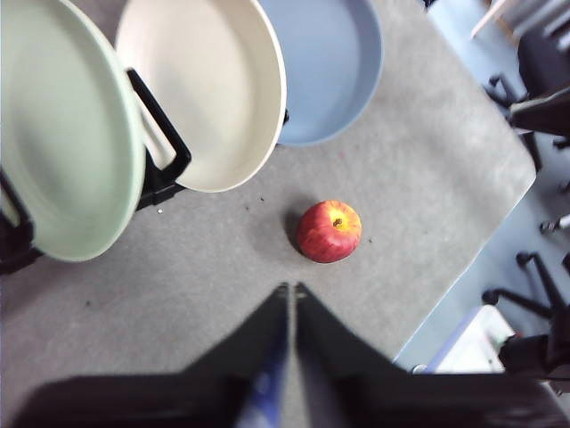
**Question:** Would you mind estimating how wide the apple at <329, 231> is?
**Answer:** ~7.6 cm

